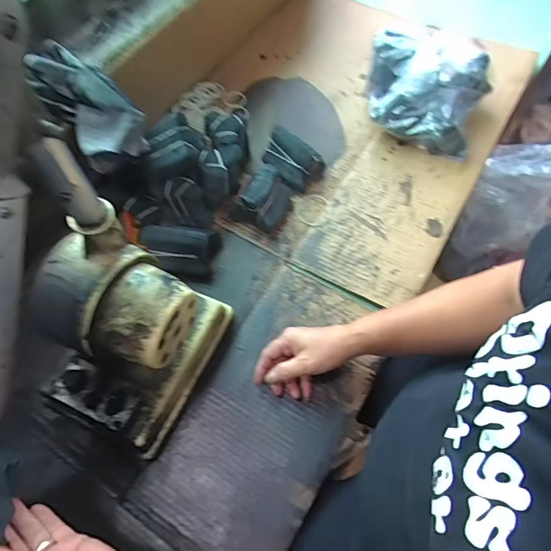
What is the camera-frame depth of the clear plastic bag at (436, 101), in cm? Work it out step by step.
Edge pixels: (432, 28), (433, 154)
True size across the view ≈ 22.4 cm
Size in the image = √((433 - 432)² + (154 - 28)²) = 126 px
Focal length ≈ 410 px
Depth = focal length · true size / size in the image = 410 · 22.4 / 126 = 72.9 cm
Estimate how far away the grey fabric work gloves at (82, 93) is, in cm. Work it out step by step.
Edge pixels: (47, 39), (132, 156)
True size across the view ≈ 19.3 cm
Size in the image = √((132 - 47)² + (156 - 39)²) = 145 px
Depth = focal length · true size / size in the image = 410 · 19.3 / 145 = 54.6 cm
